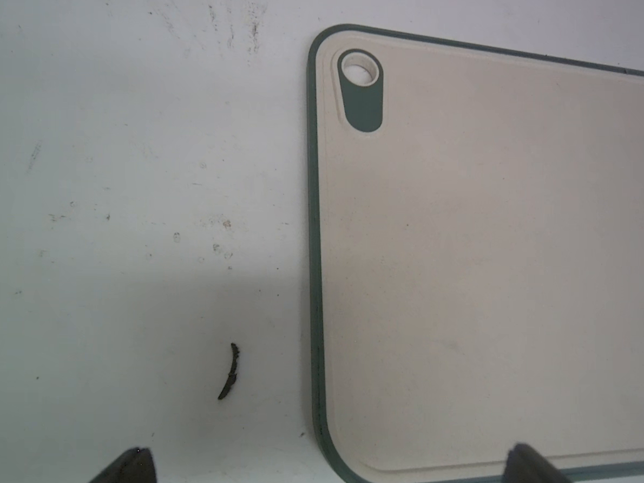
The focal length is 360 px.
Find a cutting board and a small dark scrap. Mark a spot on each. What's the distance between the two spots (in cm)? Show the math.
Cutting board: at (572, 289), depth: about 23.2 cm
Small dark scrap: at (233, 373), depth: about 18.1 cm
Difference across the image: about 20.6 cm
Depth difference = 23.2 - 18.1 = 5.1 cm
Total distance = sqrt(difference across the image^2 + depth difference^2) = sqrt(20.6^2 + 5.1^2) = 21.2 cm
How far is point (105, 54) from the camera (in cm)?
22.7
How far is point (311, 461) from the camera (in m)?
0.18
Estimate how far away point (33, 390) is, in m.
0.16
